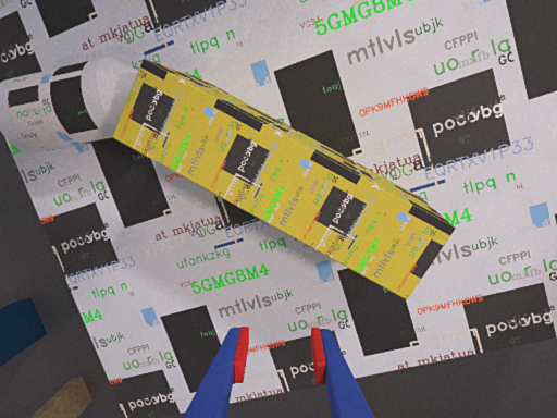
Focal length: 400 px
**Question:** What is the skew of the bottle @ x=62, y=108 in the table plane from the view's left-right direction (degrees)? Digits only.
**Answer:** 10

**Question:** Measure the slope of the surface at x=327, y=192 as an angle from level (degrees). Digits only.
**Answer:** 0

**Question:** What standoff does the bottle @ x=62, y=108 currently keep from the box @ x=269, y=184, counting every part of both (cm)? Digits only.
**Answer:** 0.4

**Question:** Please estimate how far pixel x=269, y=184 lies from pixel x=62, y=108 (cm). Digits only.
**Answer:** 18.6

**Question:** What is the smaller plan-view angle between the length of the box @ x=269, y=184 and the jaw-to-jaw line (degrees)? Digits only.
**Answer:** 27

